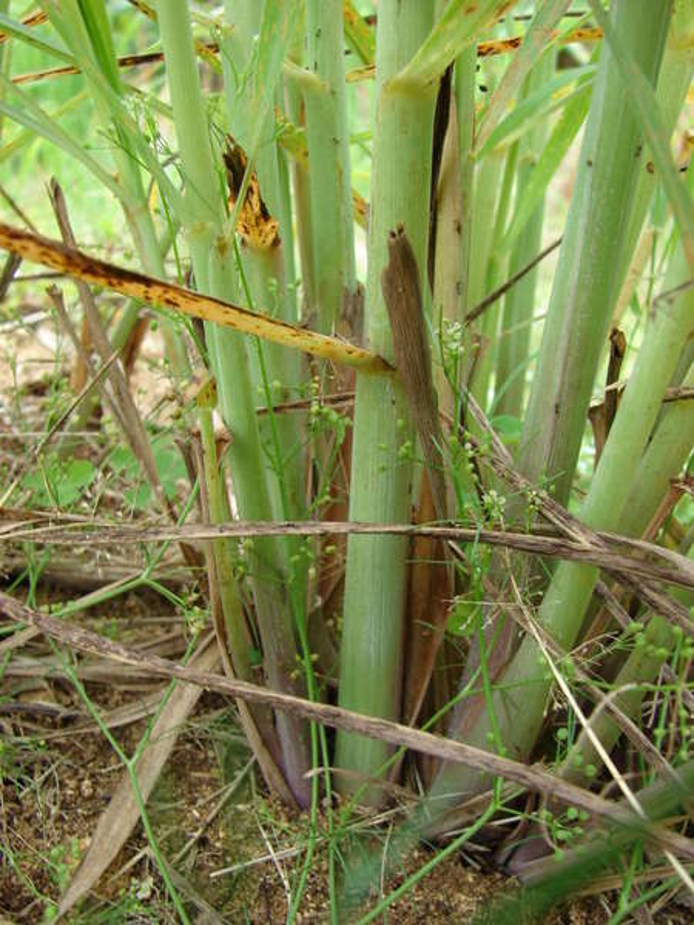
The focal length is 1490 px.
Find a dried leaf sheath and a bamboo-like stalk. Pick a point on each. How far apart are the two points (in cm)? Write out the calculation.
Dried leaf sheath: pixel (415, 355), depth ≈ 37.9 cm
Bamboo-like stalk: pixel (594, 515), depth ≈ 39.6 cm
Offset across the image ≈ 6.4 cm
Depth offset = 39.6 − 37.9 = 1.7 cm
Distance = √(offset across the image² + depth offset²) = √(6.4² + 1.7²) = 6.6 cm
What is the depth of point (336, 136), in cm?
42.6
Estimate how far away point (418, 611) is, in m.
0.427
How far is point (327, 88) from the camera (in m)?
0.421
